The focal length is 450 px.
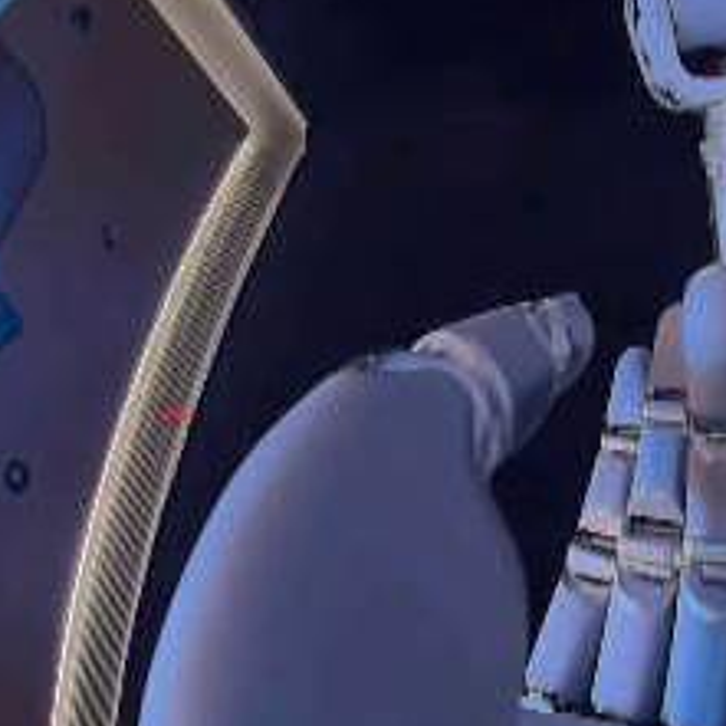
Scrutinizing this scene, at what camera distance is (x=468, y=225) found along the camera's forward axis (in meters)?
0.99

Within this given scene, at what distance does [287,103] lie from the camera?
5.308 feet

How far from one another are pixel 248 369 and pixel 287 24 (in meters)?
0.95

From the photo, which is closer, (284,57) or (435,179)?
(435,179)

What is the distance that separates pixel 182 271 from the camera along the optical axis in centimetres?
139.7

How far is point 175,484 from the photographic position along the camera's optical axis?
1.38 m

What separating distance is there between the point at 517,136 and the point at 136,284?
3.671 feet

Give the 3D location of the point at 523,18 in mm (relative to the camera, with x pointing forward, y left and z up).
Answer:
(1101, -395, 809)

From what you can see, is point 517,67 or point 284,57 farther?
point 284,57

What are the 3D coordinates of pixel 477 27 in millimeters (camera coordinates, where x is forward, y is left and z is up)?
(1187, -284, 810)

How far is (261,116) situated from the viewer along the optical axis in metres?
1.55

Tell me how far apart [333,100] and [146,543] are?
52.64 inches

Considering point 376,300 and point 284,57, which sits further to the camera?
point 284,57

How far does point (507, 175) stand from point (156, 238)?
1.04m

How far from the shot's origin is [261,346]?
132.0 cm

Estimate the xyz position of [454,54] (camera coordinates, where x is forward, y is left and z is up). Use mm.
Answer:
(1283, -237, 782)

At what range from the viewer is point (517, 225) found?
90.1cm

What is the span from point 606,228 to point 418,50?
869mm

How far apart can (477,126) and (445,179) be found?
0.15 m

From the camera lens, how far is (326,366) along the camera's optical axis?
1107 mm

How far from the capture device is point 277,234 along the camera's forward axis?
1.51 m
